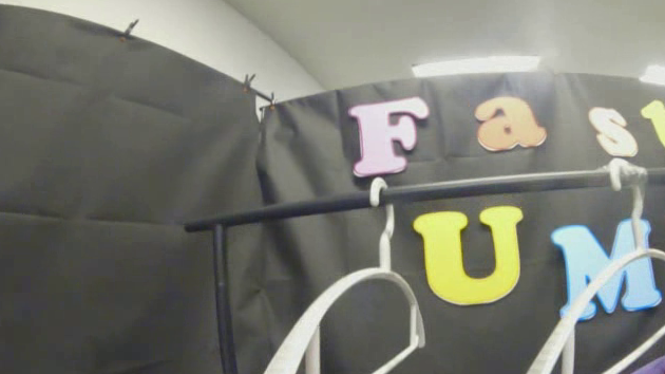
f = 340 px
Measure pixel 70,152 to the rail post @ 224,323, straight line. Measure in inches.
24.7 inches.
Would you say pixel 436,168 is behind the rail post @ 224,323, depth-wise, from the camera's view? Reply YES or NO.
YES.
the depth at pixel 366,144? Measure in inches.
46.3 inches.
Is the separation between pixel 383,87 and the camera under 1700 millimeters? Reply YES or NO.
YES.
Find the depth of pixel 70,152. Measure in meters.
0.632 meters.
